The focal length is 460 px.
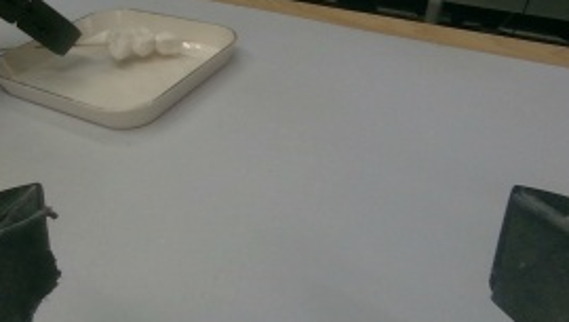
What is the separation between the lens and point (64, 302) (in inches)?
7.11

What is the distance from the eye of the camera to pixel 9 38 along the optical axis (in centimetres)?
40.0

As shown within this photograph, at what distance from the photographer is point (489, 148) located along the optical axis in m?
0.29

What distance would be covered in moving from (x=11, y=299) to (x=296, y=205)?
17.6 cm

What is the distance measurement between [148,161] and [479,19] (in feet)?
5.81

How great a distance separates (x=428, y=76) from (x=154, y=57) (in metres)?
0.21

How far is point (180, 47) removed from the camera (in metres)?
0.38

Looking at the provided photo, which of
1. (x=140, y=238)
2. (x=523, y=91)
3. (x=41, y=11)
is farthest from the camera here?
(x=523, y=91)

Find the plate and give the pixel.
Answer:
(125, 99)

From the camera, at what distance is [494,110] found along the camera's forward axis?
32.2 cm

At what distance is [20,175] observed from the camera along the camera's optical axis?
9.60 inches

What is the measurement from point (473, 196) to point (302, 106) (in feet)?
0.40

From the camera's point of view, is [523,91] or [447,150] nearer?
[447,150]

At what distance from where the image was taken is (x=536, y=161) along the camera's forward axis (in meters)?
0.28

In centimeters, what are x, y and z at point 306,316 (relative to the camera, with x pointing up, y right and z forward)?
(-6.3, 0.8, 18.4)

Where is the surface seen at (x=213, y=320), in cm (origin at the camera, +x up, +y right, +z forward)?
(-6.4, -2.8, 17.9)

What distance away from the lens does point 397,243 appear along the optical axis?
22.0cm

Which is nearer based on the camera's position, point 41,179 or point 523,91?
point 41,179
